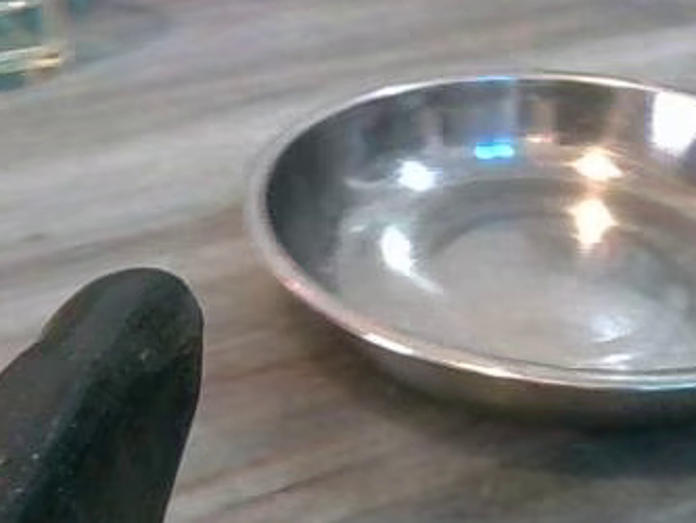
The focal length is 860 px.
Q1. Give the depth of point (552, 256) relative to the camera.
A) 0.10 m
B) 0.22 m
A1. B

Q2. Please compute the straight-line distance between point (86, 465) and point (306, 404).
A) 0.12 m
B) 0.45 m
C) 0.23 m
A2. A

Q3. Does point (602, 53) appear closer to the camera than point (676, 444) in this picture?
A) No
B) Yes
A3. A

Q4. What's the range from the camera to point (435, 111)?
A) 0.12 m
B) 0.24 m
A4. B

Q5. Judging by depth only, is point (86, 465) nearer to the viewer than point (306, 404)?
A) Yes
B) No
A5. A

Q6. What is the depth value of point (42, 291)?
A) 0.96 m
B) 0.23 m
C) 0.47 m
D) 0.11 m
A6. B

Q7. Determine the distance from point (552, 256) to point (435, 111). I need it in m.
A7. 0.05 m.

